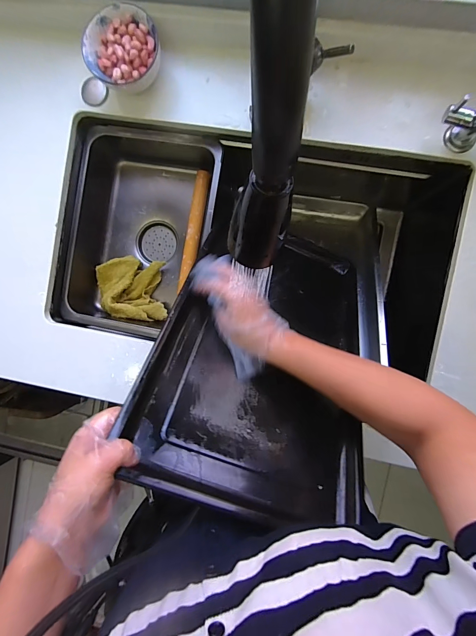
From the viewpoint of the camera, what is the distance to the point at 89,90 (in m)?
0.516

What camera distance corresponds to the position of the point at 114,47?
1.547 ft

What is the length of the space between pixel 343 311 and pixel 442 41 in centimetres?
39.3

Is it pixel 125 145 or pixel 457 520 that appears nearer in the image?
pixel 457 520

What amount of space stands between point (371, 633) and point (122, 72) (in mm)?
669

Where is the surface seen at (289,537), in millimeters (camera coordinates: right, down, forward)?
(43, 182, 267)

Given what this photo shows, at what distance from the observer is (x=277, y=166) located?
7.34 inches

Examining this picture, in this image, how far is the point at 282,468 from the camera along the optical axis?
36.2 cm

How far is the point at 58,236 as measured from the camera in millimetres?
551

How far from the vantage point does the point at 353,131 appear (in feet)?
1.666

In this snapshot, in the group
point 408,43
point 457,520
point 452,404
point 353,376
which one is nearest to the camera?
point 457,520

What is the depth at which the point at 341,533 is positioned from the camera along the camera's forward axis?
0.268 meters

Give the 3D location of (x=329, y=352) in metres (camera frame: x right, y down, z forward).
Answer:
(0.109, 0.041, 0.383)

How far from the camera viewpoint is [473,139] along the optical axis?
0.464 meters

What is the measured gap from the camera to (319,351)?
1.258 ft

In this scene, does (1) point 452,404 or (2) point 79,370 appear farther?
(2) point 79,370

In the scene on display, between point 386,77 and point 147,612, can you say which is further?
point 386,77

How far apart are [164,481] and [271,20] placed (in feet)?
1.134

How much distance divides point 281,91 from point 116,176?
0.576m

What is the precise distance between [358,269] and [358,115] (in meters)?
0.255

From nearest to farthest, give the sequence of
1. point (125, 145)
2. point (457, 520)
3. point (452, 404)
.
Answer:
point (457, 520) → point (452, 404) → point (125, 145)

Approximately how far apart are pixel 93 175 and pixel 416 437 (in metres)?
0.646

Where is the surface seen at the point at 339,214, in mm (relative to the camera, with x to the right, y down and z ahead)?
(219, -224, 698)
